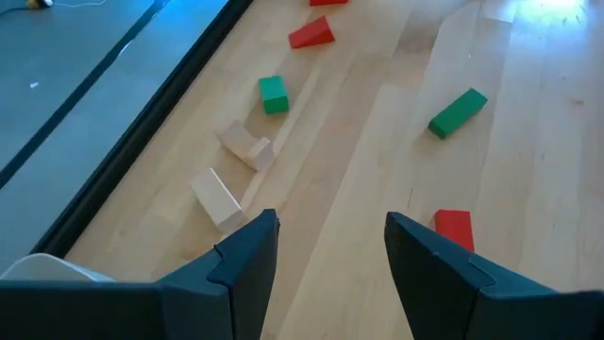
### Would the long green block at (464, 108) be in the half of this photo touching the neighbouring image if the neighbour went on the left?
No

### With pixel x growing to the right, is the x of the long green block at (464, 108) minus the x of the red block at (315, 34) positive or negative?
Positive

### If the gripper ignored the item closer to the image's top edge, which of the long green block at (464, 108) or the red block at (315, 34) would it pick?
The long green block

